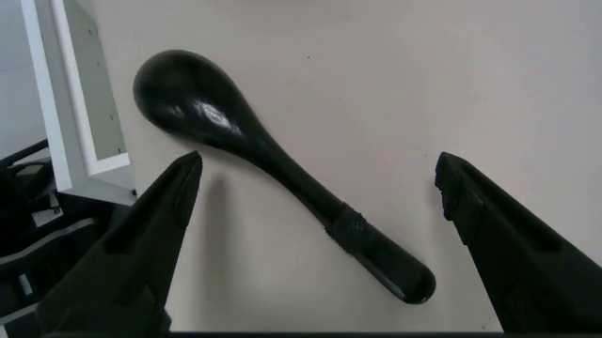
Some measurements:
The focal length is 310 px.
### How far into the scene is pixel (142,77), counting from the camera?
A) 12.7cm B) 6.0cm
A) 12.7cm

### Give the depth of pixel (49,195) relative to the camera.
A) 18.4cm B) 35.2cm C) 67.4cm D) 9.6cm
C) 67.4cm

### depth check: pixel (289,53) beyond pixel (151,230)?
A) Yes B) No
A) Yes

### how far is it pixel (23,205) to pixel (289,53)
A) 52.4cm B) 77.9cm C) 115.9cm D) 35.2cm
B) 77.9cm

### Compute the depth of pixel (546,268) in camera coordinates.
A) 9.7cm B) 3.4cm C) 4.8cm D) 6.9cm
D) 6.9cm

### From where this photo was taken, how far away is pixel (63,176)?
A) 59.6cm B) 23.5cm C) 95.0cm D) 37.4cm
D) 37.4cm

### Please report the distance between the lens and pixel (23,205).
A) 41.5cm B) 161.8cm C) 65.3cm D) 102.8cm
C) 65.3cm

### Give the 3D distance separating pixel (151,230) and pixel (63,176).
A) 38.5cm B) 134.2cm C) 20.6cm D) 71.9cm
A) 38.5cm

